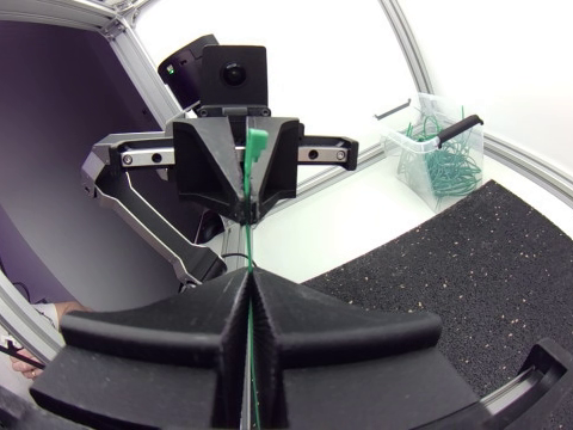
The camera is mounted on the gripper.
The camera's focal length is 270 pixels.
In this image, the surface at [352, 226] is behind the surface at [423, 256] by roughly 0.185 m.
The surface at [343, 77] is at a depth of 0.704 m.
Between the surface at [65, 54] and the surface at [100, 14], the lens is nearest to the surface at [100, 14].
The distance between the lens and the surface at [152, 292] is 1.616 m.
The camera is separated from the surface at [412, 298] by 0.381 m.
